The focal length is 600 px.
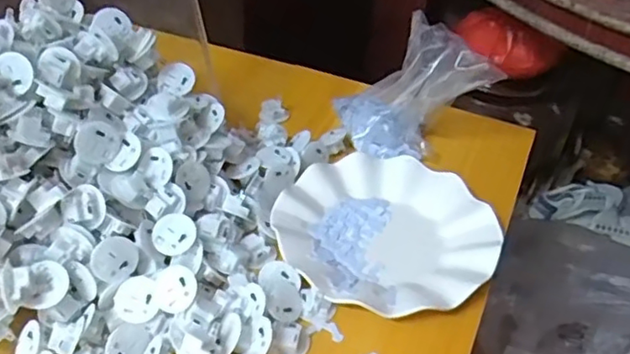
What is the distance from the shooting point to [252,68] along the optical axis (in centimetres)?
78.4

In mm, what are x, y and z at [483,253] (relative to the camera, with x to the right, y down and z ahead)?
(138, 63, 485)

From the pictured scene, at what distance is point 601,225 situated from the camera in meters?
1.159

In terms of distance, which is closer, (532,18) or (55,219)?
(55,219)

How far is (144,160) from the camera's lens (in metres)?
0.476

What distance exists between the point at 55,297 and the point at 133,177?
0.340 feet

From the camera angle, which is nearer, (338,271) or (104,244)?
(104,244)

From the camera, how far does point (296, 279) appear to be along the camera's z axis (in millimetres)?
455

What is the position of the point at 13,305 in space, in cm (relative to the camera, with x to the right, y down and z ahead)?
(-19.7, 8.4, 39.0)

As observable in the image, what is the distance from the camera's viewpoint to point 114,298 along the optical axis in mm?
427

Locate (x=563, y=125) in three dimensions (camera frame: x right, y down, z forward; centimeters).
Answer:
(51.3, -10.6, 122.7)

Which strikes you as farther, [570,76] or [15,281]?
[570,76]

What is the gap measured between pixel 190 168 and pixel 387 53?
3.421 feet

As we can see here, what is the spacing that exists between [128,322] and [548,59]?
88.6 cm

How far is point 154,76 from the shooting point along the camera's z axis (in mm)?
553

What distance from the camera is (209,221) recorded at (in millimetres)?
466

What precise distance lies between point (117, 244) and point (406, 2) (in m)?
1.014

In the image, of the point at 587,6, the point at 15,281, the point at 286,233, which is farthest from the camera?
the point at 587,6

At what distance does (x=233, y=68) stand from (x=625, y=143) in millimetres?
892

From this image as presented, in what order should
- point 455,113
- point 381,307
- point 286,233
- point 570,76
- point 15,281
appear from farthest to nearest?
1. point 570,76
2. point 455,113
3. point 286,233
4. point 381,307
5. point 15,281

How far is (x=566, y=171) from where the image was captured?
4.448 ft

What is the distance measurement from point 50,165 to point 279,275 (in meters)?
0.195

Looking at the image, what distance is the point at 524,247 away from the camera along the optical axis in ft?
3.200
